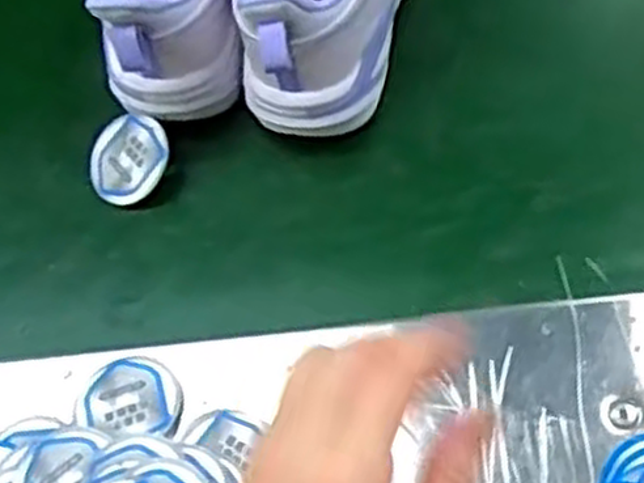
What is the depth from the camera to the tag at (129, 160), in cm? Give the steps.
Edges: (129, 113), (129, 208)
Real size across the line of sight: about 5.2 cm
Size in pixels = 208 - 113 = 95 px
Focal length: about 970 px
Distance = focal length * real size / size in pixels = 970 * 5.2 / 95 = 53.1 cm
